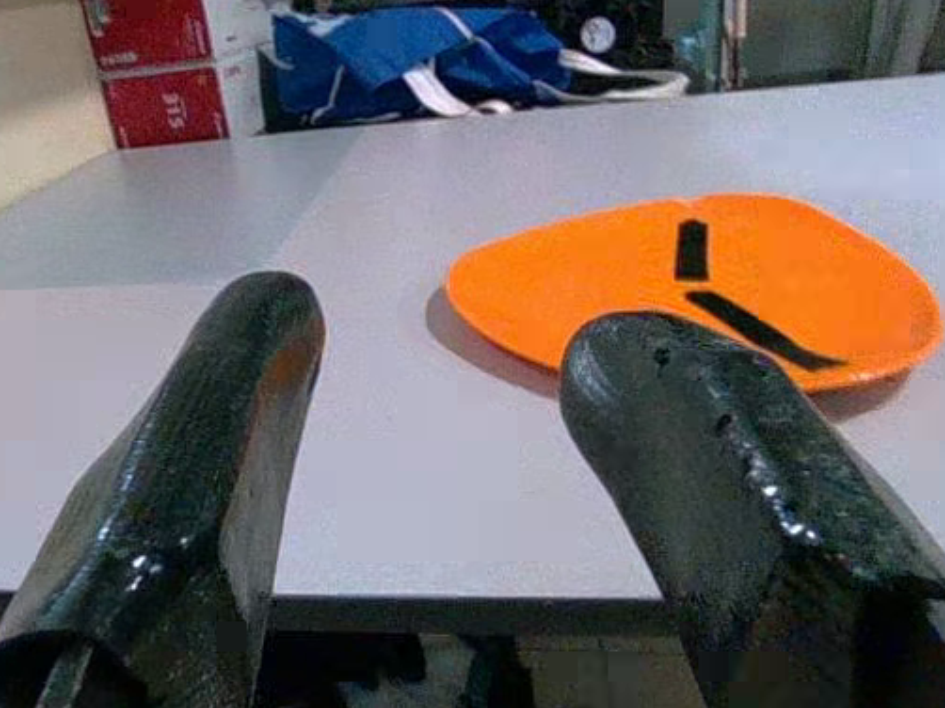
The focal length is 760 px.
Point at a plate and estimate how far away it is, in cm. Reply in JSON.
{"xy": [763, 270], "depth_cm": 42.9}
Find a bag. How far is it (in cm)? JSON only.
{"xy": [400, 63], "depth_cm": 97.9}
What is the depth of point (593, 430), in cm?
9.6
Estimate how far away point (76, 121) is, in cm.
91.3
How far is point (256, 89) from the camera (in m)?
1.050
